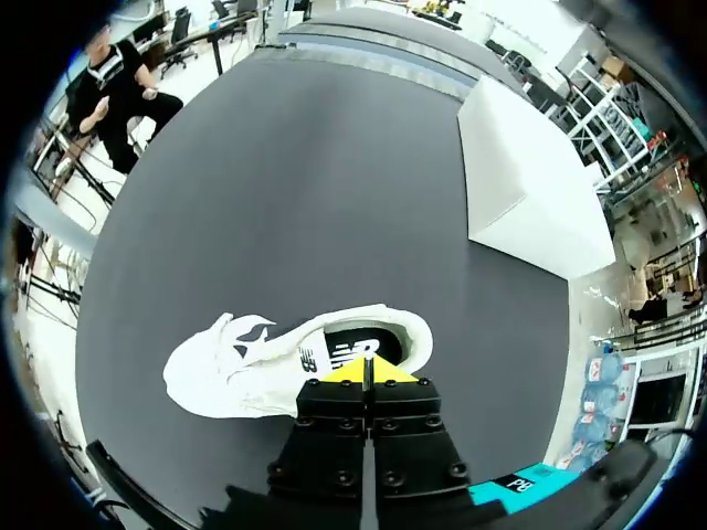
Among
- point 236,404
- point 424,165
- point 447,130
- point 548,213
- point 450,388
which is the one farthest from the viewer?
point 447,130

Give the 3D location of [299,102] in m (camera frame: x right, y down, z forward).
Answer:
(-0.145, -0.350, 0.369)

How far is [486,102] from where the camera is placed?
12.25 inches

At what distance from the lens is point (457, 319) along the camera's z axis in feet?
0.991

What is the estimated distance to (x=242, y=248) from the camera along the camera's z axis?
0.266 meters

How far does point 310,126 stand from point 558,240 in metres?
0.455

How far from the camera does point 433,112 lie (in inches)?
17.30

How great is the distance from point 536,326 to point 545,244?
149 mm

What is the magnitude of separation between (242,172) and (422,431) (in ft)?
1.243

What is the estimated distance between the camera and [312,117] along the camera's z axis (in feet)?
1.176

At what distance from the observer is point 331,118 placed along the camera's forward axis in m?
0.366

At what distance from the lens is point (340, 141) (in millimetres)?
350

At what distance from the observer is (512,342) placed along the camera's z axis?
31.2 centimetres

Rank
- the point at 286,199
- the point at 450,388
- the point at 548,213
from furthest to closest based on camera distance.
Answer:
1. the point at 286,199
2. the point at 450,388
3. the point at 548,213

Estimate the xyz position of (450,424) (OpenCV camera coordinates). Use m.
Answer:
(0.111, 0.212, 0.257)

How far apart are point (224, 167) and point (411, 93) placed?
469 millimetres

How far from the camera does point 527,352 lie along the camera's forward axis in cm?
31.4

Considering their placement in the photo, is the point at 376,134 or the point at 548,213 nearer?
the point at 548,213

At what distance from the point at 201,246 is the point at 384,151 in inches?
12.82

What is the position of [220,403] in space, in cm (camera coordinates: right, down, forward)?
(-16.1, 14.2, 18.2)

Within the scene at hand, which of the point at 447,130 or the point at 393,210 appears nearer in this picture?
the point at 393,210

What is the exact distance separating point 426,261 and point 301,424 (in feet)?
0.917

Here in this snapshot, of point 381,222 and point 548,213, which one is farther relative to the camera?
point 381,222
